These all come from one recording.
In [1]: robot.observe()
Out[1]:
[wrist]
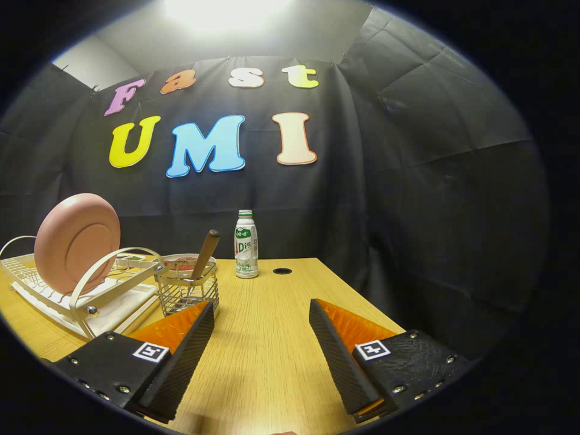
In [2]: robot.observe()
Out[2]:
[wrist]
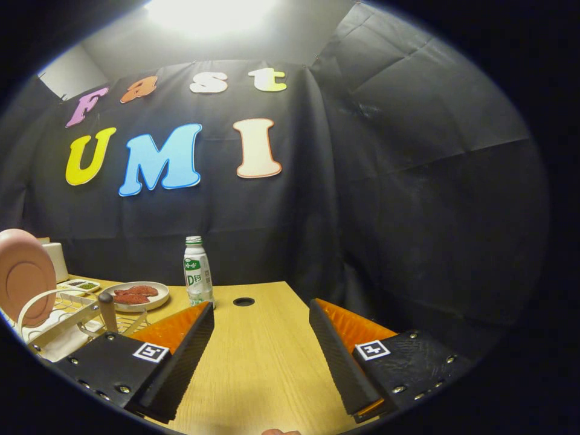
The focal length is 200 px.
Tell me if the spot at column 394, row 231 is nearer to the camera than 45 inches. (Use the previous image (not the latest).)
yes
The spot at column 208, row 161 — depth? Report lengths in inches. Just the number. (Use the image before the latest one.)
26.3
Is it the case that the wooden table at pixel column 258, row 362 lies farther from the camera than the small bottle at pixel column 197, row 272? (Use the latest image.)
no
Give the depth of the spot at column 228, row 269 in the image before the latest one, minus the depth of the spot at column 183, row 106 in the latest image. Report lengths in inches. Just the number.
-5.6
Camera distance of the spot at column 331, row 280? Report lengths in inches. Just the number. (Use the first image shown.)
15.2
